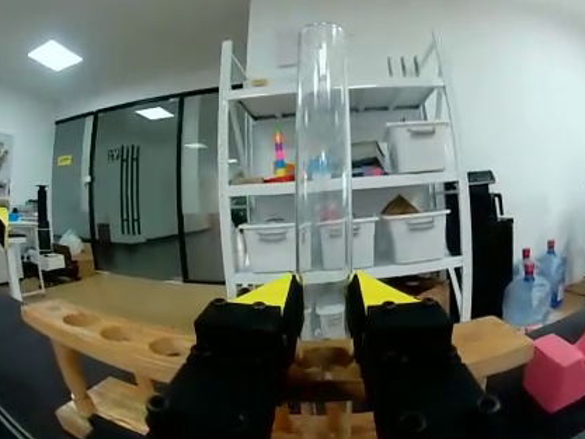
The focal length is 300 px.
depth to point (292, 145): 182.3 centimetres.
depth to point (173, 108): 330.0 centimetres.
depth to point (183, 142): 329.4 centimetres.
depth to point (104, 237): 354.0 centimetres.
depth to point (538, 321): 102.4 centimetres.
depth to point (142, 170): 341.0 centimetres.
